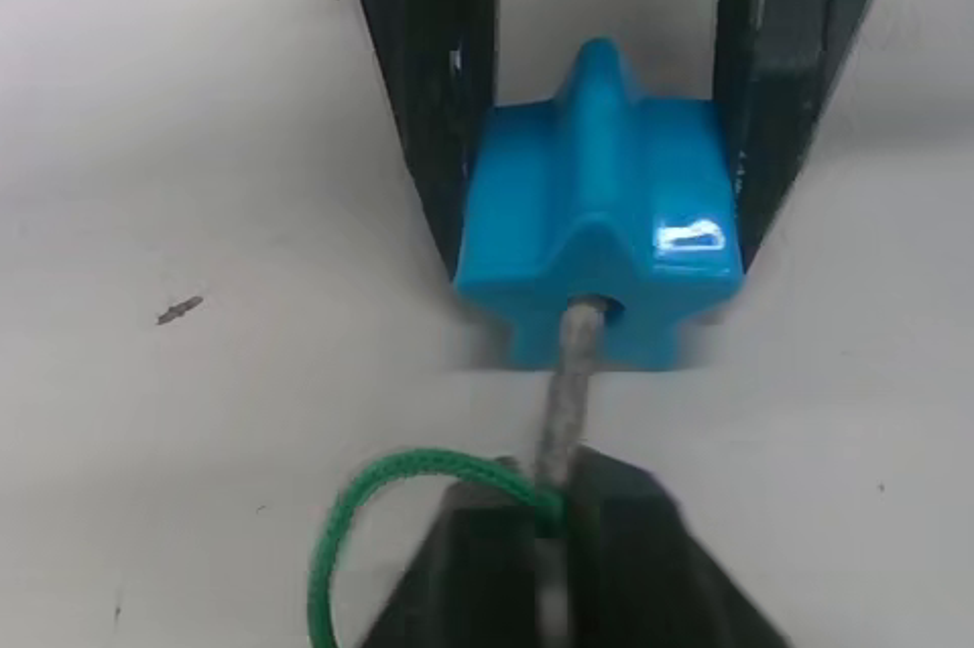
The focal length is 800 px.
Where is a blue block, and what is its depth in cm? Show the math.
Position in the image: (596, 226)
Opposite edges: (465, 201), (734, 206)
Apparent size = sqrt((734 - 465)^2 + (206 - 201)^2) = 269 px
Real size: about 3.2 cm
Depth = focal length * real size / apparent size = 800 * 3.2 / 269 = 9.5 cm
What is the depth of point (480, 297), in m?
0.095
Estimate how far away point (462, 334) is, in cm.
11.3
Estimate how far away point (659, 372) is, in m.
0.107
